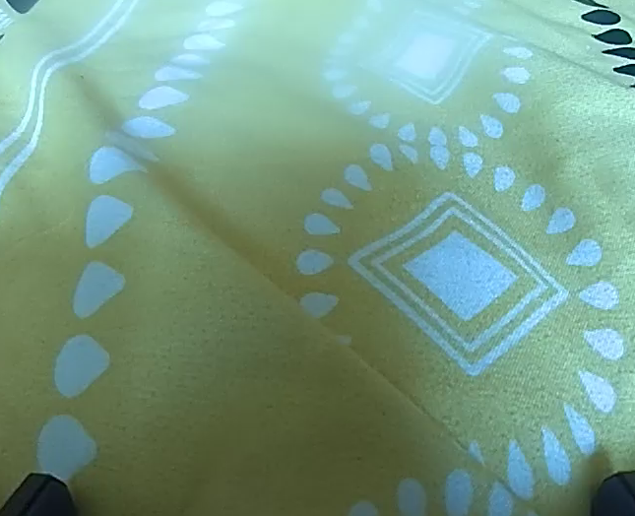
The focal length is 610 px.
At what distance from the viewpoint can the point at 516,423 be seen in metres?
0.129

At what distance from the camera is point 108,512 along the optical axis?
119mm

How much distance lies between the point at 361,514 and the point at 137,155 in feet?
0.489

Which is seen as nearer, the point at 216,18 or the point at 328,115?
the point at 328,115

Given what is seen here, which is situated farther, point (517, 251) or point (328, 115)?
point (328, 115)

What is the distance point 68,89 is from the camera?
0.821 ft

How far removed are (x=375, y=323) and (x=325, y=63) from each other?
14.1 cm

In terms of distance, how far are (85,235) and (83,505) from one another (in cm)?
8.8

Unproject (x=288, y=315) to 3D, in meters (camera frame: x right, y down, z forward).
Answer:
(-0.007, 0.014, 0.151)

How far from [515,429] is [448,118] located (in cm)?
12.4

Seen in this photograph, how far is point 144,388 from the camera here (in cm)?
14.0

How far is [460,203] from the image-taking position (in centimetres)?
18.1

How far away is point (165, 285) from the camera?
16.2cm

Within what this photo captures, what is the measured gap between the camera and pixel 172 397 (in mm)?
137

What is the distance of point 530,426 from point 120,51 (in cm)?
25.1

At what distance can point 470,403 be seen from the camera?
0.133m

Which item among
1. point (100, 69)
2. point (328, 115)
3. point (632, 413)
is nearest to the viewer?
point (632, 413)

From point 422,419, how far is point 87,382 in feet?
0.272

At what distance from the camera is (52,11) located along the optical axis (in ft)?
1.085

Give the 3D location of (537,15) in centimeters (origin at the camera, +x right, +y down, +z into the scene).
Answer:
(11.6, -13.3, 29.2)

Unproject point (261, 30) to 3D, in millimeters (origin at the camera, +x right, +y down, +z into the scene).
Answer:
(-27, -112, 280)

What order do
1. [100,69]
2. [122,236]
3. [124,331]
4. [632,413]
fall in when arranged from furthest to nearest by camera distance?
[100,69] → [122,236] → [124,331] → [632,413]

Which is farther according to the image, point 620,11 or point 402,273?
point 620,11
